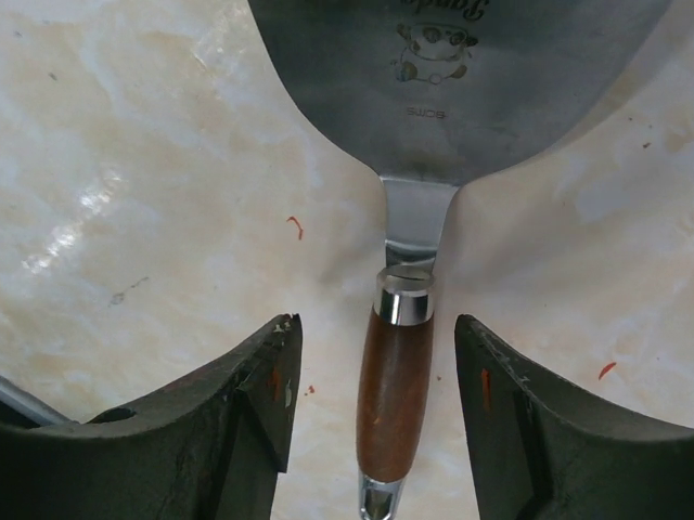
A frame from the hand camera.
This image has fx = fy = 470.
i need the depth for the point at (386,28)
[m]
around 0.10 meters
How far into the scene is the point at (169,121), counting from the camera? [m]
around 0.15 meters
Note to self: check how much farther the point at (528,264) is from the camera than the point at (166,482). [m]
around 0.09 meters
Quick sanity check: the point at (37,288) more than 0.08 meters out from the camera?
yes
Could you estimate how far the point at (601,37) is from the camera? [m]
around 0.09 meters
Tell me if the point at (394,375) is nearer to the camera than 0.3 meters.
yes
